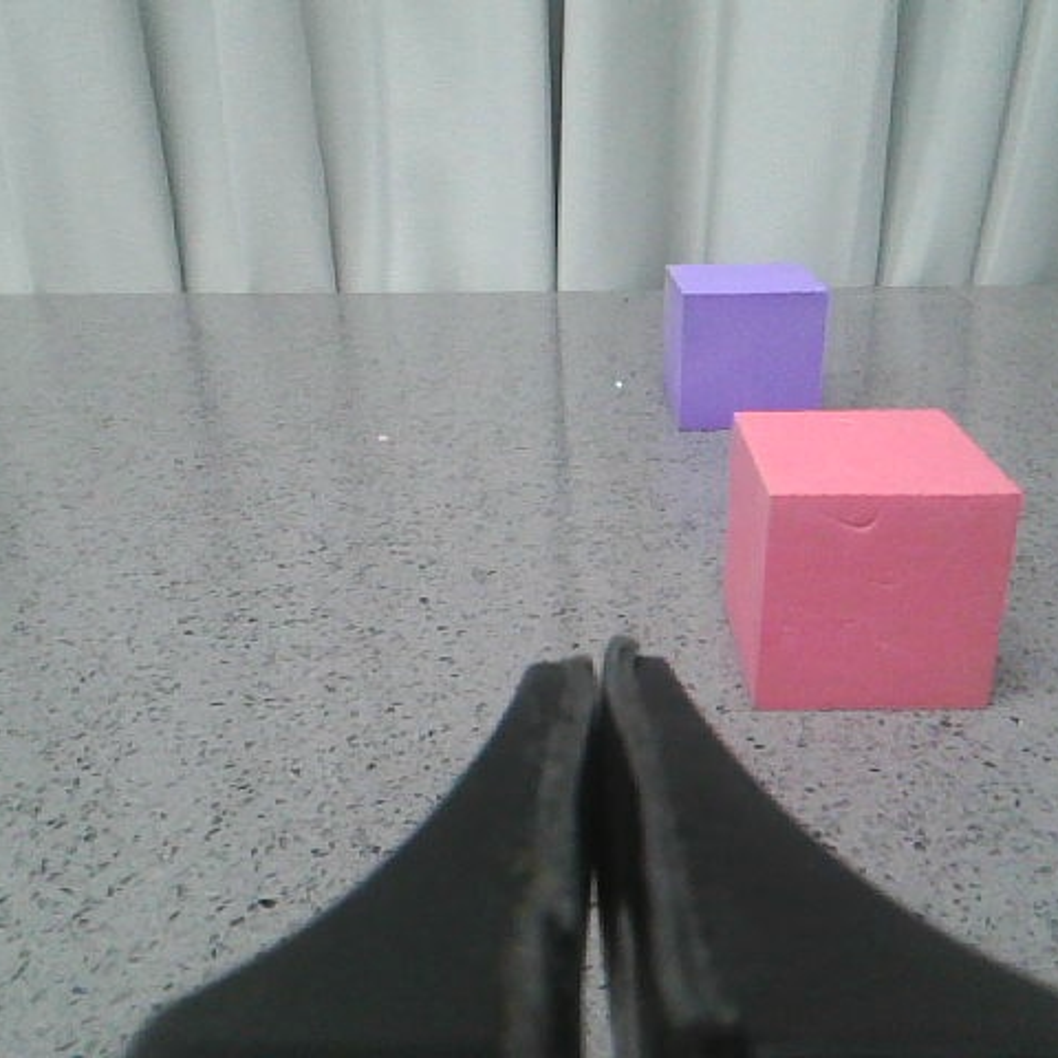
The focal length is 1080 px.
[request] Set the gripper width for the pink cube located at <873, 519>: how wide is it? Answer in cm.
[reply] 7.6 centimetres
[request] whats closer to the camera the pink cube located at <873, 519> or the purple cube located at <748, 325>
[reply] The pink cube
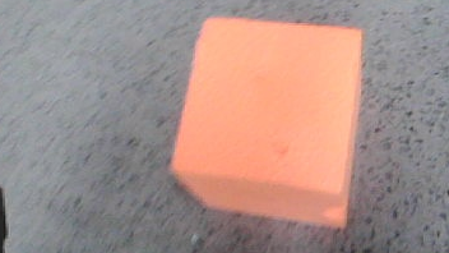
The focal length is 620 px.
[request] Set the gripper width for the orange cube: how wide is it? Answer in cm.
[reply] 6.0 centimetres
